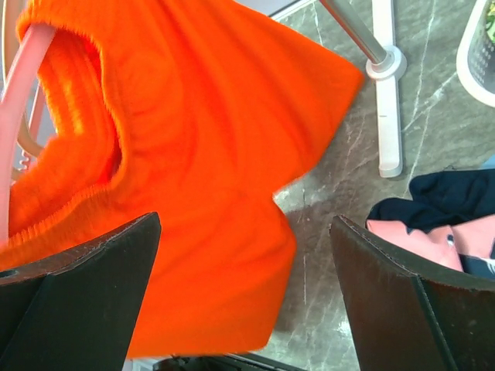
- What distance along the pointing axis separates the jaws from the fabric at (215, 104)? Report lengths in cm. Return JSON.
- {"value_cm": 20.9}
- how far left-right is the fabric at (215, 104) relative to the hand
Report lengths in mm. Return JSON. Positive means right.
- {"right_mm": -40}
